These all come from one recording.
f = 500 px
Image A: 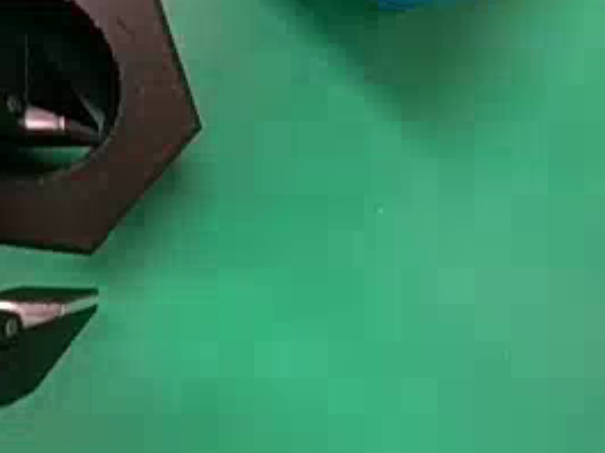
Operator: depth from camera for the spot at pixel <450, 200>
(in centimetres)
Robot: 26.2
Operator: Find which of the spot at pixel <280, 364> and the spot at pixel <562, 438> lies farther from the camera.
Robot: spot at pixel <562, 438>
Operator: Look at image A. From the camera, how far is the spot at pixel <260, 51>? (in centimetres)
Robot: 20.9
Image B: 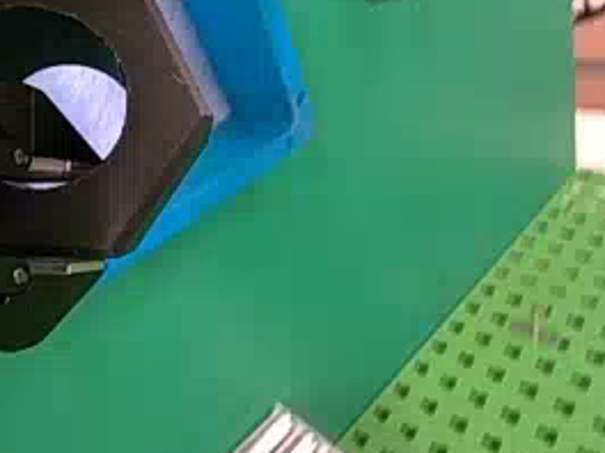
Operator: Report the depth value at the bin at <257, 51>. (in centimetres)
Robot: 38.5
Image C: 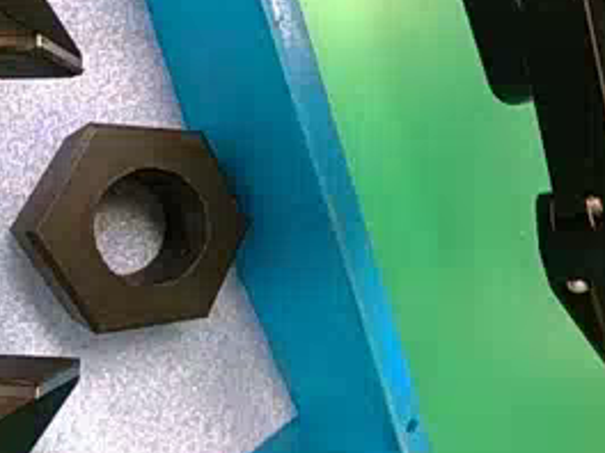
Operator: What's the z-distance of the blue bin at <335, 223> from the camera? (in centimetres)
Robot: 21.7
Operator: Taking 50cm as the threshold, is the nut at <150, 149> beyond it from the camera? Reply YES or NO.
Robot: NO
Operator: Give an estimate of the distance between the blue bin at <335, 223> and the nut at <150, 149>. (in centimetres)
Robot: 9.1
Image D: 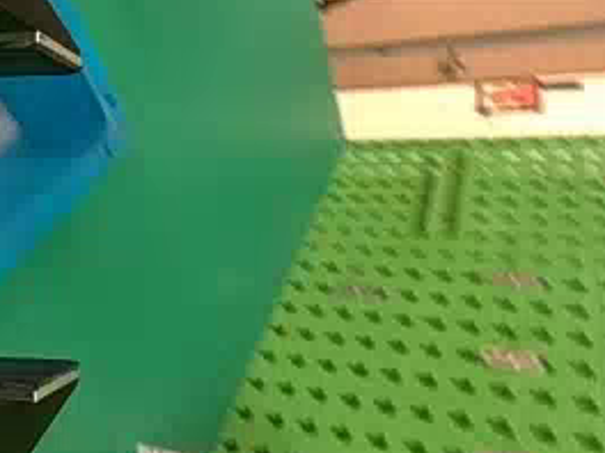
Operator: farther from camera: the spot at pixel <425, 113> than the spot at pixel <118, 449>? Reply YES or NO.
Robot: YES
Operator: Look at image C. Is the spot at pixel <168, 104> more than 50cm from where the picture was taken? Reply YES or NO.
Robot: NO
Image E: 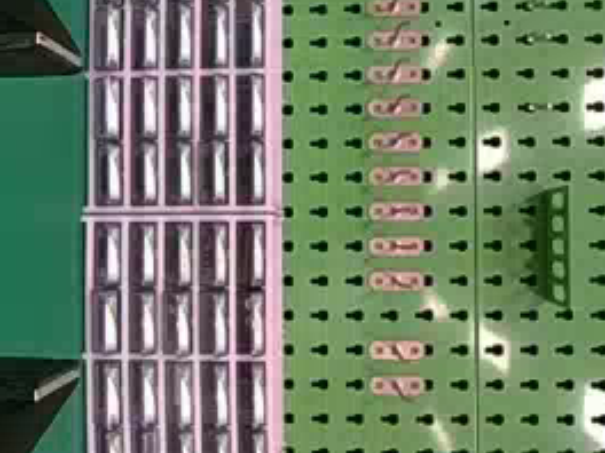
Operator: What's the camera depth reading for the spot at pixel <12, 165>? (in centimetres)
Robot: 45.0
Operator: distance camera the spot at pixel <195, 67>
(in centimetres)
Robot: 57.4
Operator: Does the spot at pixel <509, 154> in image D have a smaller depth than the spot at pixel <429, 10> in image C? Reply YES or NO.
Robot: NO
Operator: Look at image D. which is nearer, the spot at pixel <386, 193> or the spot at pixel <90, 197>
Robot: spot at pixel <90, 197>
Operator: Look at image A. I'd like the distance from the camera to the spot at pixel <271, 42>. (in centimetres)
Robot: 21.1
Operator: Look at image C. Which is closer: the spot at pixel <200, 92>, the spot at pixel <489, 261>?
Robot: spot at pixel <200, 92>
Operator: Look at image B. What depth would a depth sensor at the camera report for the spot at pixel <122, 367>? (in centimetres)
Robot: 47.4
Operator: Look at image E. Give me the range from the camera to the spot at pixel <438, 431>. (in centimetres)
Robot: 70.9
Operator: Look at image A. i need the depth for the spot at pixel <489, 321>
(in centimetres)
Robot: 28.5
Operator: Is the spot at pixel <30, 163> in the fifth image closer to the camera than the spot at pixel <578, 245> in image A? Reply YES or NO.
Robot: NO
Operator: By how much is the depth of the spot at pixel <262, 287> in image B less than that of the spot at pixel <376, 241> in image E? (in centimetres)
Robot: 15.1
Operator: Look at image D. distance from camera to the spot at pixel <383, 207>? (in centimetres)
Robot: 99.3
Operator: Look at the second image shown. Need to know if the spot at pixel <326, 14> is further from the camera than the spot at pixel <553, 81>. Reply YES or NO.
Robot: NO
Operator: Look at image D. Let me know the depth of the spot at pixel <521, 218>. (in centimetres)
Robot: 88.6
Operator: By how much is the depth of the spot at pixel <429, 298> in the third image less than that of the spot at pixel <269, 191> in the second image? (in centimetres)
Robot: 11.9
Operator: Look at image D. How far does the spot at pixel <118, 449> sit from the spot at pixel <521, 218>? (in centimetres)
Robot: 73.4
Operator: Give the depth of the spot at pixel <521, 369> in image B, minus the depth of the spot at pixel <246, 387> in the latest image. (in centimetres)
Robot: 14.2
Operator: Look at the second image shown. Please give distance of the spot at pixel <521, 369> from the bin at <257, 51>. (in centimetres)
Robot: 60.0
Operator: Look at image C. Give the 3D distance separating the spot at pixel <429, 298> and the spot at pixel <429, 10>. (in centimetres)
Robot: 24.9
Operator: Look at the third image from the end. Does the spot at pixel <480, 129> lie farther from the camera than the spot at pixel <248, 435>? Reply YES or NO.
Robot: YES
